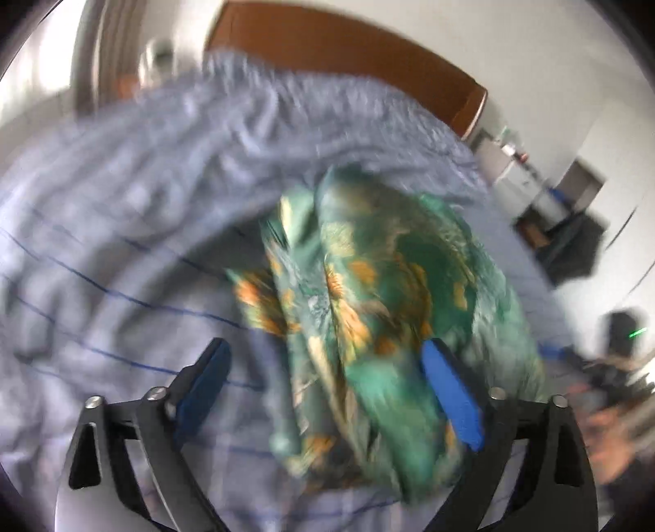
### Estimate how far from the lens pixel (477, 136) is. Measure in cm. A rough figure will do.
150 cm

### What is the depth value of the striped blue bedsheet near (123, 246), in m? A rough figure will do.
0.16 m

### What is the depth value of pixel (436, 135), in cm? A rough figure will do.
105 cm

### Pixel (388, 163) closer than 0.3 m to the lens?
no

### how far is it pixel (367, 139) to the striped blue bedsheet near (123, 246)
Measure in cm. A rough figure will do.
77 cm

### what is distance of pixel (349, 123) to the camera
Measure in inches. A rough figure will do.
33 in

